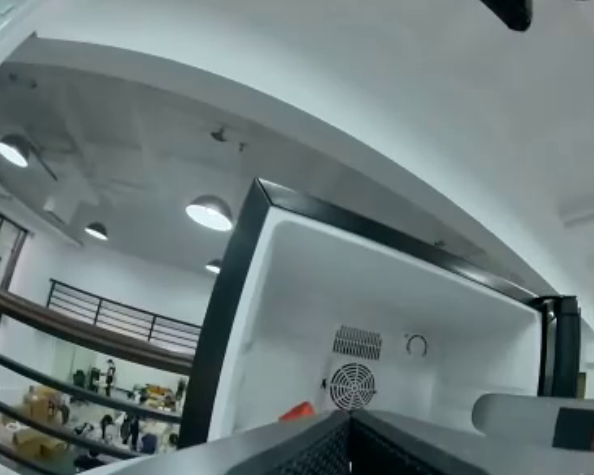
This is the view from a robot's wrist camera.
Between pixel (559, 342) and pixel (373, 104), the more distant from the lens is pixel (373, 104).
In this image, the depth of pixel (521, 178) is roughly 197 cm.
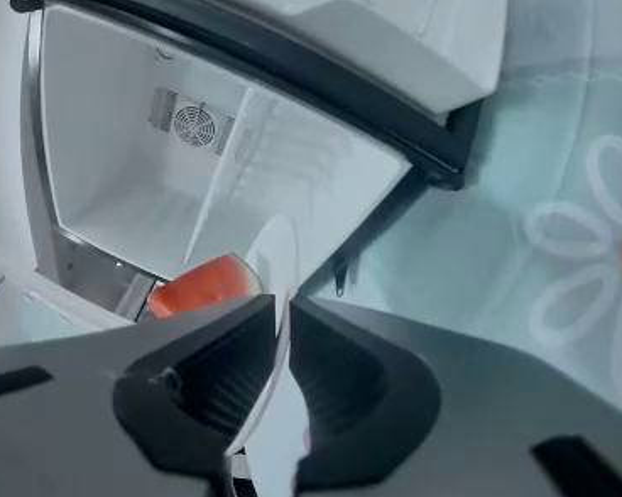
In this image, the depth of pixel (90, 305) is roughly 152 cm.
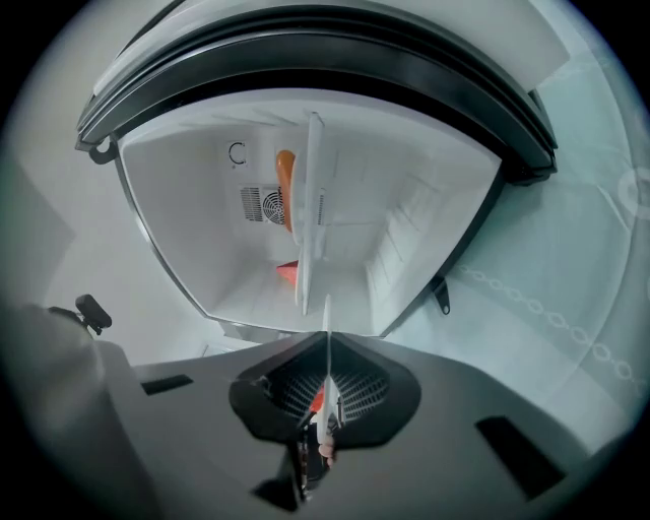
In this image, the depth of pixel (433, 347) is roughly 20 cm.
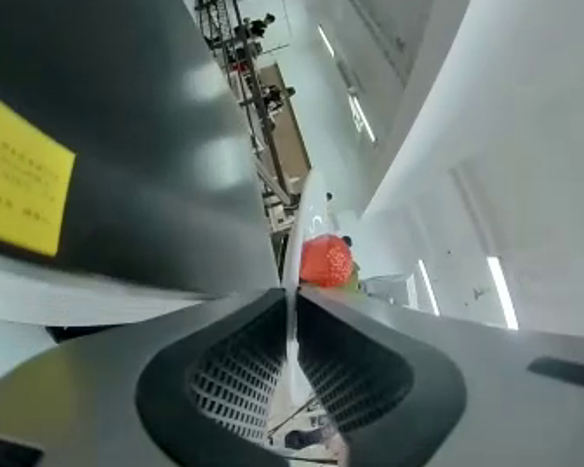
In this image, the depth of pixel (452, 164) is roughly 310 cm.
